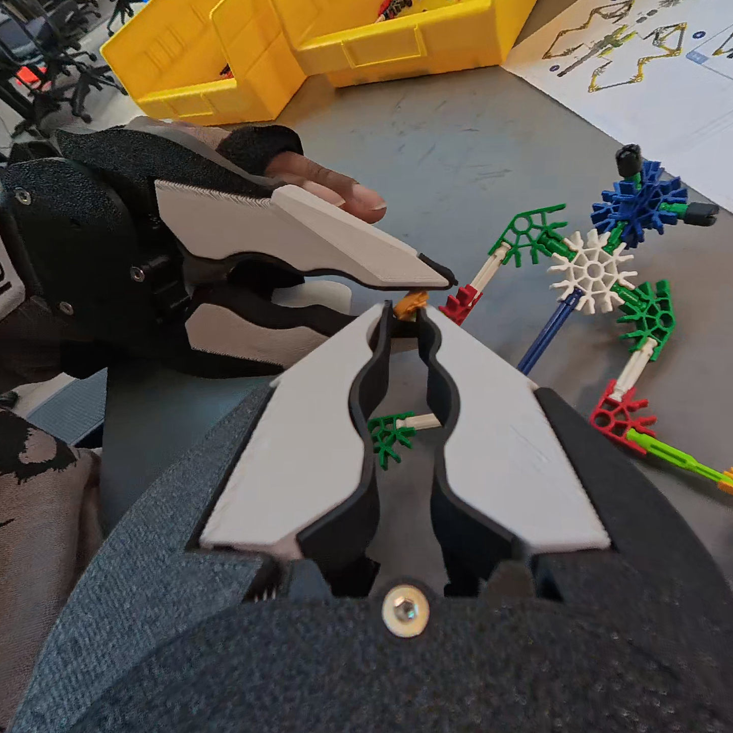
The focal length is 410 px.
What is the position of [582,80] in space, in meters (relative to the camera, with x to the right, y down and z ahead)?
(0.153, -0.202, 0.263)

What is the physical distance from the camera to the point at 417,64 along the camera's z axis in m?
0.337

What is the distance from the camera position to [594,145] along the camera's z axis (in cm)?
23.5

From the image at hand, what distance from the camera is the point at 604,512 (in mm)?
66

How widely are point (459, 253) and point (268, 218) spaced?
14.5 centimetres

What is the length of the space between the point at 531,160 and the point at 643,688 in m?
0.283

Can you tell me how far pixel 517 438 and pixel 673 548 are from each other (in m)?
0.030

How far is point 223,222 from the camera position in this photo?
0.459 ft

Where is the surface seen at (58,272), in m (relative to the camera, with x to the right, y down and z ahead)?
(-0.116, -0.037, 0.166)

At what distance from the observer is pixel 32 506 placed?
9.53 inches

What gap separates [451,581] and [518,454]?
0.382ft

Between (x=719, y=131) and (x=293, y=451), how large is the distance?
282 mm

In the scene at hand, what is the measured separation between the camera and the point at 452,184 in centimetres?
27.6

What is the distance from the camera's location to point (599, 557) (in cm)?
6.0

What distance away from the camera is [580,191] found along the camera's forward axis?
0.225 metres

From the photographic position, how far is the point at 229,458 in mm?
82

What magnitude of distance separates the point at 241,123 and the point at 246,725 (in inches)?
21.41

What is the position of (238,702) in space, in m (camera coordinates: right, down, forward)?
(-0.013, 0.036, 0.047)
